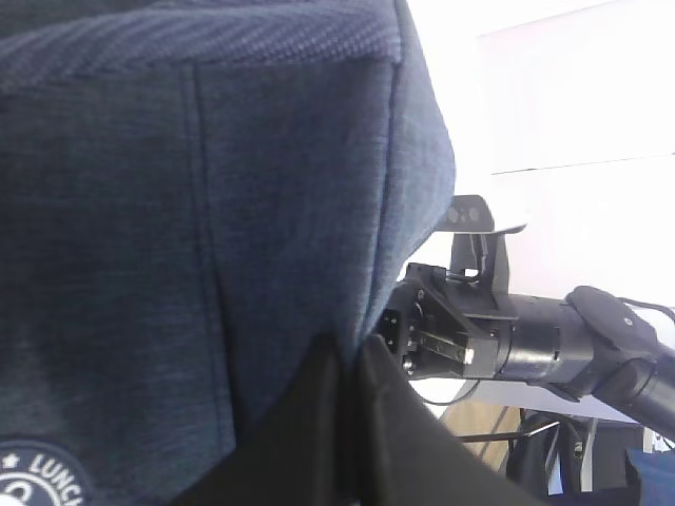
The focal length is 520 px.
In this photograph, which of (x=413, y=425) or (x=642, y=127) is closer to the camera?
(x=413, y=425)

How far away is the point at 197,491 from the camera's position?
0.063 m

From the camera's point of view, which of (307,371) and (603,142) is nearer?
(307,371)

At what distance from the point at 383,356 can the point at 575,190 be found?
78.5cm

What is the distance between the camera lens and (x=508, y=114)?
2.690ft

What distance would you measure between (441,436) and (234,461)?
1.19 inches

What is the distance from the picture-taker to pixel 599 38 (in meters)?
0.736

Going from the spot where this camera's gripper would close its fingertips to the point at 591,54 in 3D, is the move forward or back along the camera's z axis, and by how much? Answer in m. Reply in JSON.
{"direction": "forward", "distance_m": 0.626}

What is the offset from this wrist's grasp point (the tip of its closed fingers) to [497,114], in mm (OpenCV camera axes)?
(250, -228, 708)

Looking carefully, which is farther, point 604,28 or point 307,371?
point 604,28

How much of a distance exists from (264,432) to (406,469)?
0.073ft

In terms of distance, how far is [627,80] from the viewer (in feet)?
2.400

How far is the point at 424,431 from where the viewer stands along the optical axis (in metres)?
0.079

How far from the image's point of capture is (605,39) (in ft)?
2.403

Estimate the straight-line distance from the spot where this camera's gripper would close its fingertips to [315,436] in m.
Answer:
0.044

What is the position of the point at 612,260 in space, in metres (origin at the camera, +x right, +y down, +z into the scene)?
(0.416, 0.038, 0.793)

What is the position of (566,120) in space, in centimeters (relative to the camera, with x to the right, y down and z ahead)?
(34.3, -17.2, 78.2)

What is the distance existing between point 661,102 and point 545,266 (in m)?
0.284

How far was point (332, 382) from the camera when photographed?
0.095 meters

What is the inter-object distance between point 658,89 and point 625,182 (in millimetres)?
134

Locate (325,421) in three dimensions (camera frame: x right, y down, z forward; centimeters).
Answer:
(-0.2, 2.9, 8.2)

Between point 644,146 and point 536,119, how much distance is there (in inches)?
5.99

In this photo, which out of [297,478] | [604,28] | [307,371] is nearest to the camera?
[297,478]

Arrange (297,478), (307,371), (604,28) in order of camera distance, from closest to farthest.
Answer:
1. (297,478)
2. (307,371)
3. (604,28)

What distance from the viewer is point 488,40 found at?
2.655 ft

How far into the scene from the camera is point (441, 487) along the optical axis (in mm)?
64
